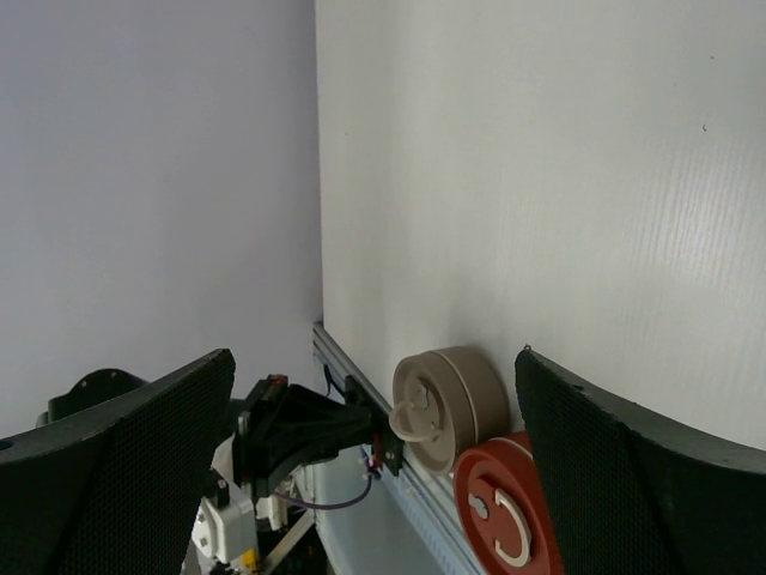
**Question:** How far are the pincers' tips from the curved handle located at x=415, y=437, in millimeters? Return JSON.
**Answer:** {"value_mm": 337}

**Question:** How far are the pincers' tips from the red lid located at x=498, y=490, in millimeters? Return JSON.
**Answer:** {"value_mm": 259}

